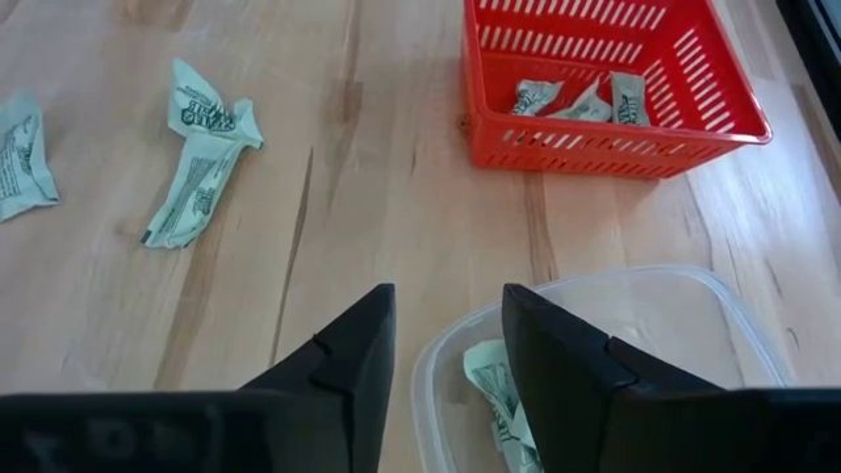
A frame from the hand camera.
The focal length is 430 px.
Would the horizontal pixel coordinate of the centre be larger than that of the pale green wrapper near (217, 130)? Answer in JSON. -> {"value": "yes"}
Which side of the small packet near (28, 185), right or left in the camera view, faces away from the pale green wrapper? Answer in JSON. -> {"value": "left"}
